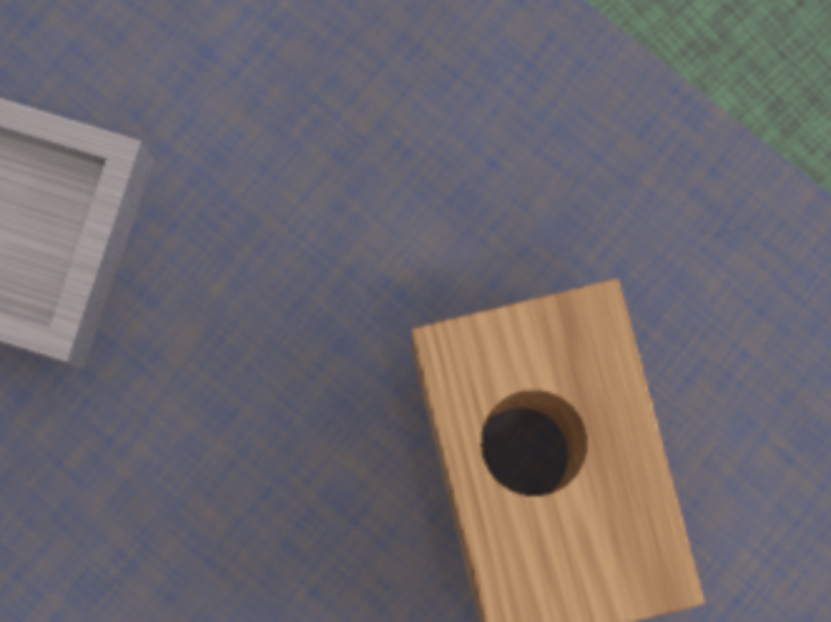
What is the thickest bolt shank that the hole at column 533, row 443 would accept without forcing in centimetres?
approx. 2.6 cm
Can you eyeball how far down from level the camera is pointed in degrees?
approx. 80°
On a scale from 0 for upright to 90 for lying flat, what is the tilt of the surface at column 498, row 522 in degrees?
approx. 90°
